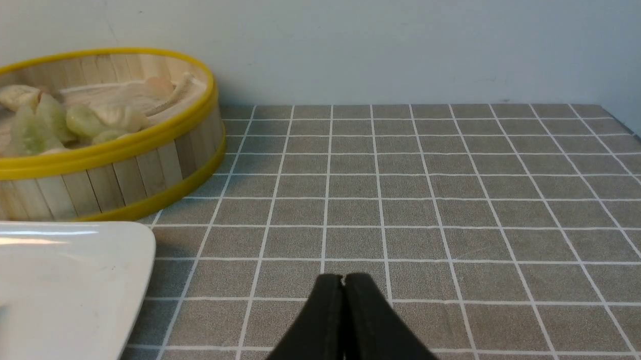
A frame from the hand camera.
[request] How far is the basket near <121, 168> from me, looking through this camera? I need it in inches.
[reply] 14.5
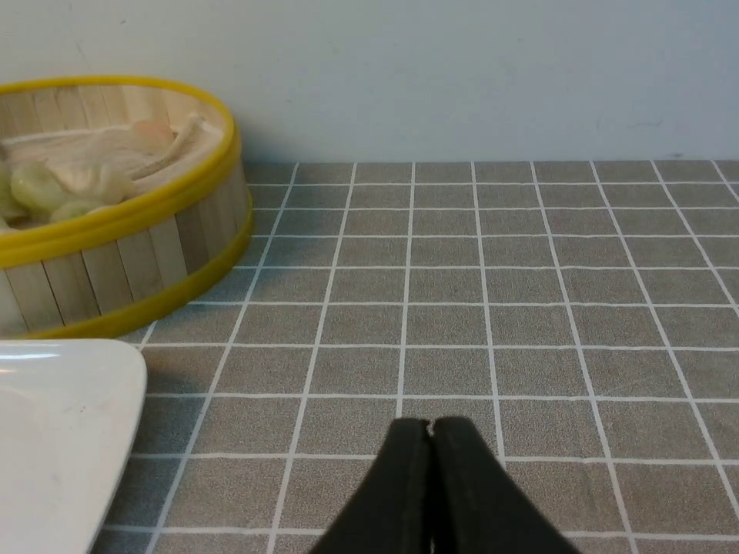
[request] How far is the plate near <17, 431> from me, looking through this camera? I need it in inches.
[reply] 13.1
